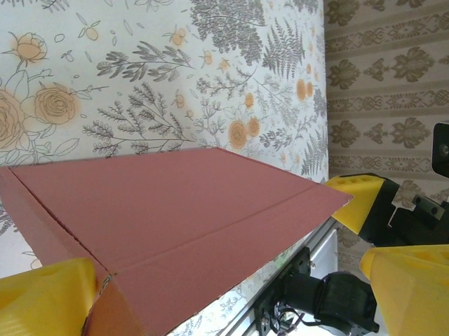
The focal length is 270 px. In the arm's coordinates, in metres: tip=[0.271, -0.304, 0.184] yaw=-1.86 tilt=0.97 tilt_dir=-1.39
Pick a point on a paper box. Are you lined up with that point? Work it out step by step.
Paper box: pixel (175, 227)
Going straight down, the gripper lands at: (173, 249)
Offset right in the picture ≈ 0.017 m
Offset up in the picture ≈ 0.003 m
Picture right, in the arm's axes = (cos(yaw), sin(yaw)) = (cos(-1.86), sin(-1.86)) = (-0.285, -0.958)
Picture up, in the arm's axes = (-sin(yaw), cos(yaw)) = (0.958, -0.285)
Move = offset right × picture right + offset up × picture up = 0.017 × (-0.285, -0.958) + 0.003 × (0.958, -0.285) = (-0.002, -0.017) m
Goal = tip + move = (0.271, -0.304) + (-0.002, -0.017) = (0.269, -0.321) m
Distance to move = √((-0.002)² + (-0.017)²) = 0.017 m
Lined up (within 0.02 m)? 0.017 < 0.02, so yes
